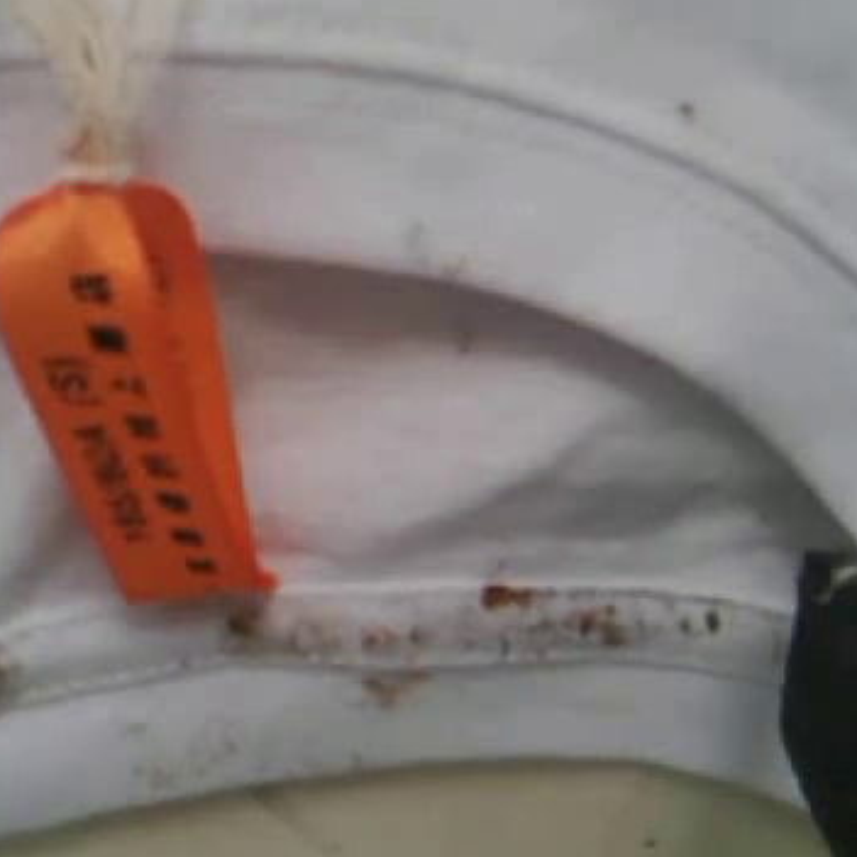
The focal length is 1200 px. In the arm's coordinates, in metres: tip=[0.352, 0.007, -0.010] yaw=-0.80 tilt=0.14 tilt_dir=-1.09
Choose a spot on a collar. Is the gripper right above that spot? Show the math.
Collar: at (518, 152)
Going straight down, the gripper lands at: (321, 578)
Gap right in the image ≈ 0.018 m
Gap up in the image ≈ 0.046 m
Image right, in the arm's axes = (cos(yaw), sin(yaw)) = (cos(-0.80), sin(-0.80)) = (0.697, -0.717)
Image up, in the arm's axes = (-sin(yaw), cos(yaw)) = (0.717, 0.697)
Move = gap right · image right + gap up · image up = 0.018 · (0.697, -0.717) + 0.046 · (0.717, 0.697) = (0.046, 0.019) m
New position = tip + move = (0.352, 0.007) + (0.046, 0.019) = (0.398, 0.026) m
Length of the move = √(0.046² + 0.019²) = 0.050 m
Lined up (within 0.02 m)? 0.050 ≥ 0.02, so no
